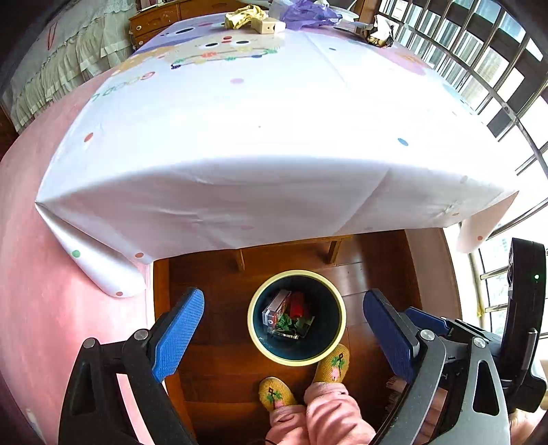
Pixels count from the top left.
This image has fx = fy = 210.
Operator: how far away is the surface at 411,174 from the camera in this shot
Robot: 15.4cm
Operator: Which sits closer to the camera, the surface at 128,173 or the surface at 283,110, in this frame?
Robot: The surface at 128,173
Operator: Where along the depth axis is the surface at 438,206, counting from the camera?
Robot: 22.3cm
